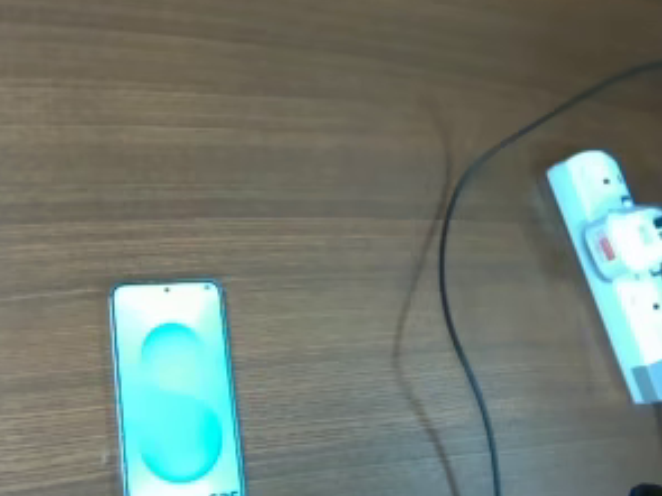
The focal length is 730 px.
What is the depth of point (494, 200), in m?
0.581
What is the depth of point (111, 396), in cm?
43.1
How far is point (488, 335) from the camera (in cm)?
54.2
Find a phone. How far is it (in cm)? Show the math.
Position in the image: (185, 476)
Edge pixels: (118, 410), (235, 400)
Size in the image = sqrt((235 - 118)^2 + (410 - 400)^2) = 117 px
True size ≈ 7.0 cm
Distance from the camera = focal length * true size / size in the image = 730 * 7.0 / 117 = 43.7 cm
